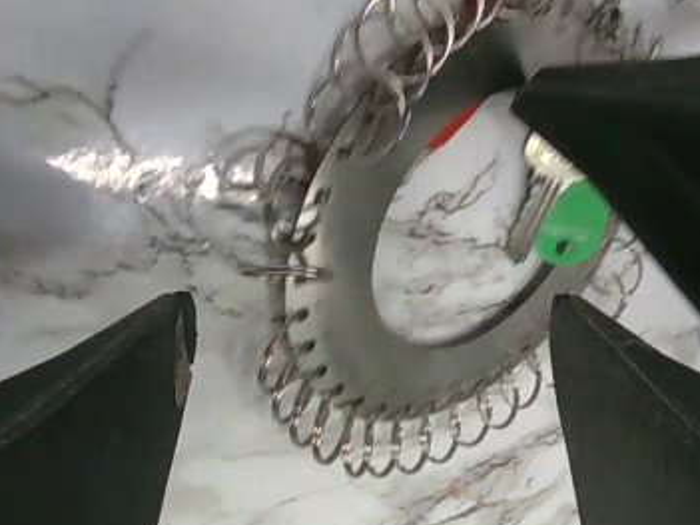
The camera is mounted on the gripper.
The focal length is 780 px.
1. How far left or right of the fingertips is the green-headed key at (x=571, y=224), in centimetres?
Probably 6.2 cm right.
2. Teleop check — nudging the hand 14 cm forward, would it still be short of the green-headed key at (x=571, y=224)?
No
